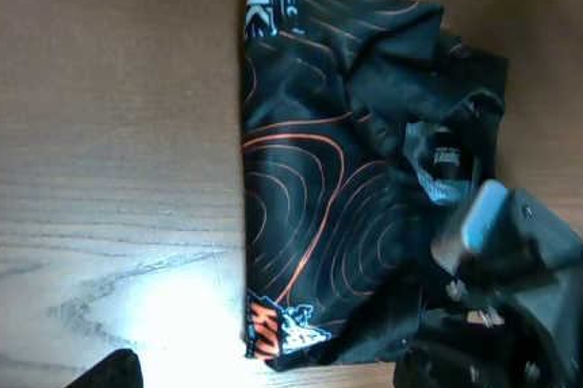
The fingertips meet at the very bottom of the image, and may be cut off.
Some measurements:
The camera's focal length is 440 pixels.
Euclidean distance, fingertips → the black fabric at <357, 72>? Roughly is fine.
8in
